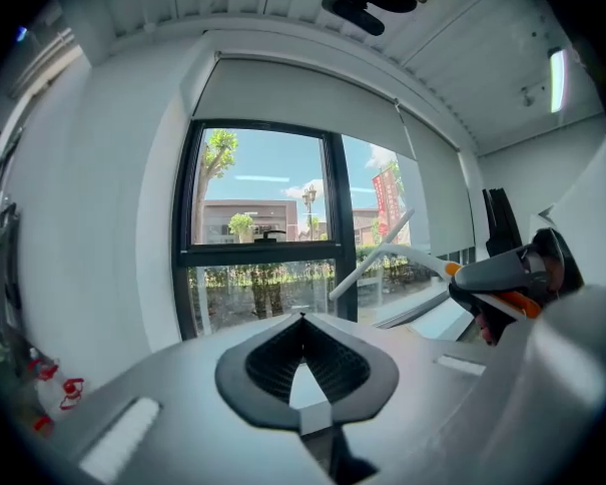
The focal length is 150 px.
From the camera, how far is point 340,194? Measure in centimeters. No need to be exact. Format: JSON
Answer: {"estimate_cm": 81}
If you stretched a string from point 349,274 straight to point 303,351, how long would it be? Measure in centimeters. No need to be exact. Format: JSON
Answer: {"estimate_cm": 74}
Tell me the distance from the viewpoint to point 261,253. Measure in centimeters. No need to be exact. Format: JSON
Answer: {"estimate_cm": 69}
Based on this photo, what's the distance between point 327,140 and point 261,253? Measure in centimeters. No need to be exact. Format: JSON
Answer: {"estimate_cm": 79}
